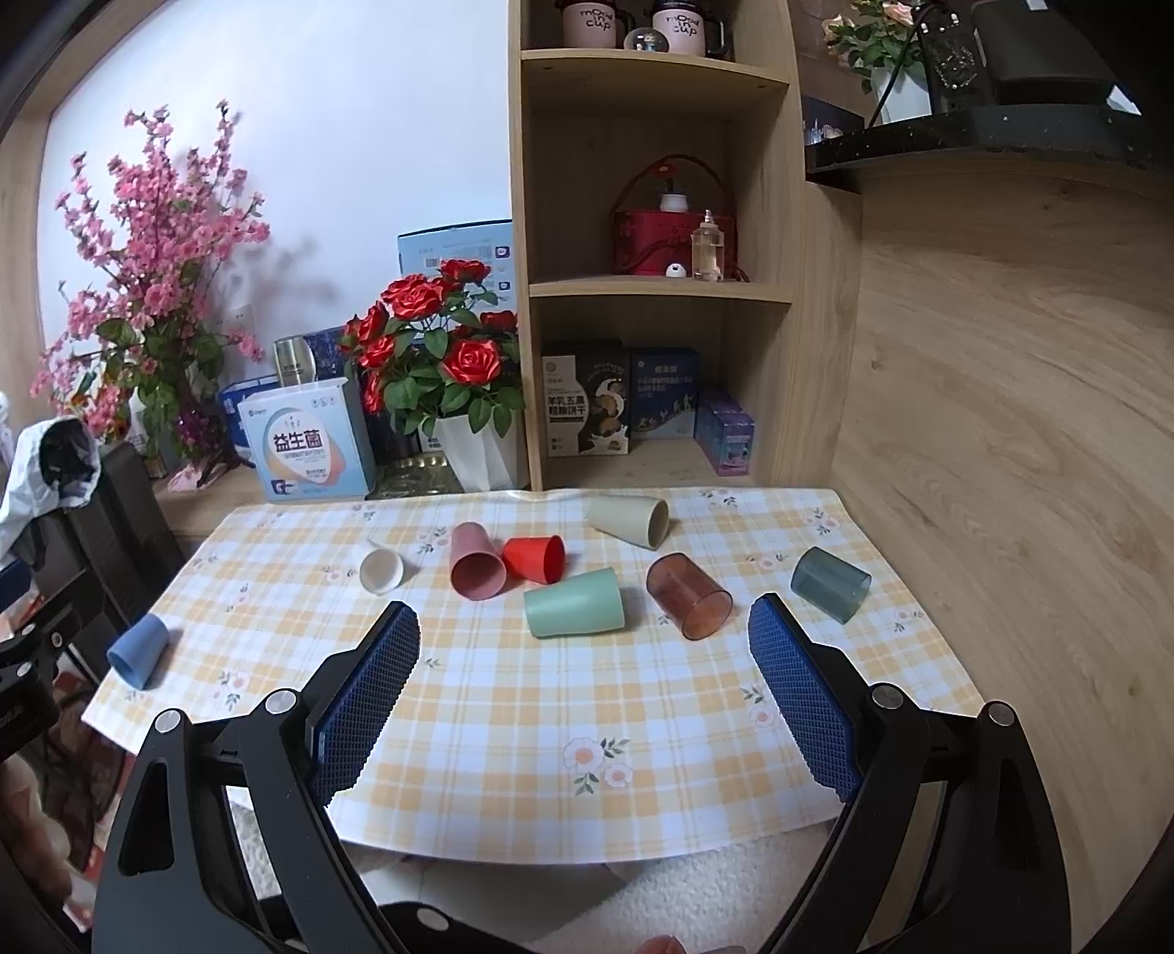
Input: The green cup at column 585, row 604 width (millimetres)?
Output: 63 mm
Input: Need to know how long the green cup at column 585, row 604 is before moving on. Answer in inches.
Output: 4.1 in
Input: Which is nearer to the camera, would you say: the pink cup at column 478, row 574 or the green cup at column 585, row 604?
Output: The green cup
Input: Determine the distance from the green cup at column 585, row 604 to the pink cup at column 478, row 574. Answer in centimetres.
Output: 17.3 cm
